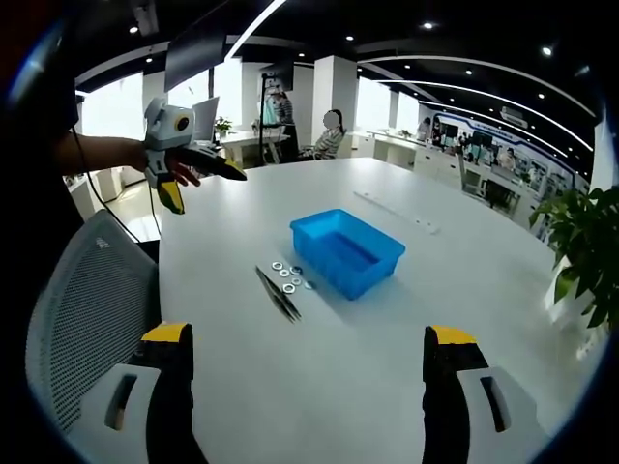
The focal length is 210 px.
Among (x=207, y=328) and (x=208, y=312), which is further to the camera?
(x=208, y=312)

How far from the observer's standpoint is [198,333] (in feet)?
0.70

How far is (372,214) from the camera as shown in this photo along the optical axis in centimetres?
52.1

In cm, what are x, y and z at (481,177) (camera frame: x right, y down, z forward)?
(249.8, -86.8, 213.6)

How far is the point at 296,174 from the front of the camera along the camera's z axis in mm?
798

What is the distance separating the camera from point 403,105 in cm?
469.5

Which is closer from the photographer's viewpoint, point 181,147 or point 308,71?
point 181,147

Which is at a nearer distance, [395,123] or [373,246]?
[373,246]

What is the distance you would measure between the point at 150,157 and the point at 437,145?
5.81 metres

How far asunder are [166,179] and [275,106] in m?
1.99

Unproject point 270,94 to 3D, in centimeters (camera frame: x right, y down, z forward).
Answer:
(-41.2, -144.1, 168.1)

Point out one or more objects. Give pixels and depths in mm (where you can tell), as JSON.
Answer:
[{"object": "washers", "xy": [286, 274], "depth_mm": 321}, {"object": "tweezers", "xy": [278, 295], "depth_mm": 281}, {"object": "mesh chair", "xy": [92, 291]}]

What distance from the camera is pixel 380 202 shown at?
58.6cm

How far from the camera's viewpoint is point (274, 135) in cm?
218.3

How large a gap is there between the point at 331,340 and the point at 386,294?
0.12m

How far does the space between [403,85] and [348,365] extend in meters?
6.79

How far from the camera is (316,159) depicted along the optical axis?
232.9cm

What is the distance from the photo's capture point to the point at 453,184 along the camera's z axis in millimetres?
1989
